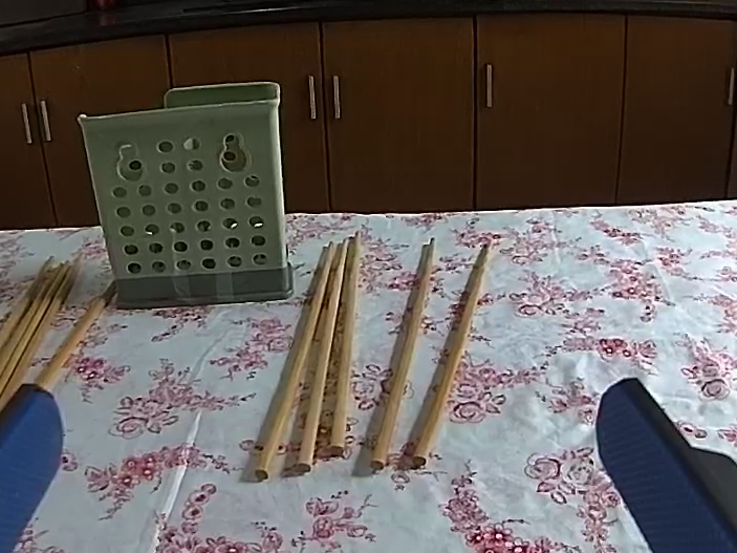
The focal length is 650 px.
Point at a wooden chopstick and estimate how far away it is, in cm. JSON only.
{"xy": [268, 443], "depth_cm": 30.1}
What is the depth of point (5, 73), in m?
1.49
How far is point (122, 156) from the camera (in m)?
0.40
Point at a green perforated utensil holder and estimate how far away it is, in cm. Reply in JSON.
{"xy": [187, 177], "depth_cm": 40.8}
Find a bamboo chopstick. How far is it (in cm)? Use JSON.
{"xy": [426, 433], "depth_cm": 29.8}
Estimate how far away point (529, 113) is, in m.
1.56
